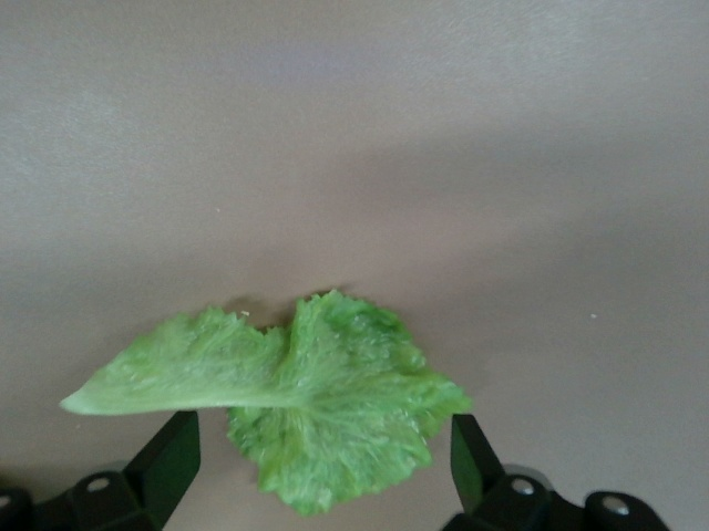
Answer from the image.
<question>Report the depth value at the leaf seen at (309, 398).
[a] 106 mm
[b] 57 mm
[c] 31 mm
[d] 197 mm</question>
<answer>[d] 197 mm</answer>
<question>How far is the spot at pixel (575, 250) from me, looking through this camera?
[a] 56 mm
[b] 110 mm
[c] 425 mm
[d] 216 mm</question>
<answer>[d] 216 mm</answer>
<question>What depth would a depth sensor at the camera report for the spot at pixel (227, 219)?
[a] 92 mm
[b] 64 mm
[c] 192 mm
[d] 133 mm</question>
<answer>[c] 192 mm</answer>
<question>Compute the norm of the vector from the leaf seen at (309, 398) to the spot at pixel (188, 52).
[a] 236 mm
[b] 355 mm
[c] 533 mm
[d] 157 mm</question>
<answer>[d] 157 mm</answer>
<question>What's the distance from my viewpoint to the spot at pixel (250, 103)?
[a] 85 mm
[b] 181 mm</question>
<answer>[b] 181 mm</answer>
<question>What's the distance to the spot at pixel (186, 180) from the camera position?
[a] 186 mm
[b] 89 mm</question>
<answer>[a] 186 mm</answer>
